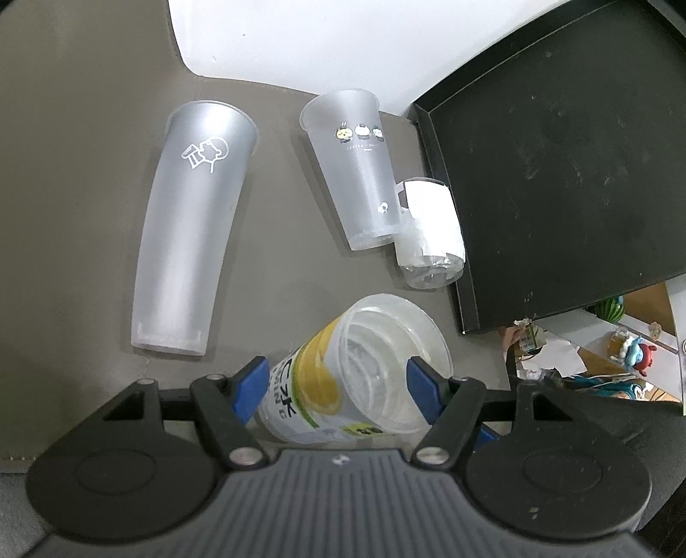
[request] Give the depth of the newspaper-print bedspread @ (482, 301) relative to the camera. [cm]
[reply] I don't see a newspaper-print bedspread.
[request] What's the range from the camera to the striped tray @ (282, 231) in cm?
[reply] I can't spot any striped tray.
[request] I want to know how far the point at (343, 260) is from the camera. [cm]
[reply] around 30.9 cm
[request] Where in the image do you see a black tray, and how far from the camera (in cm)?
[reply] (558, 172), 28.0 cm
[request] Point to a white line drawing.
[reply] (212, 150)
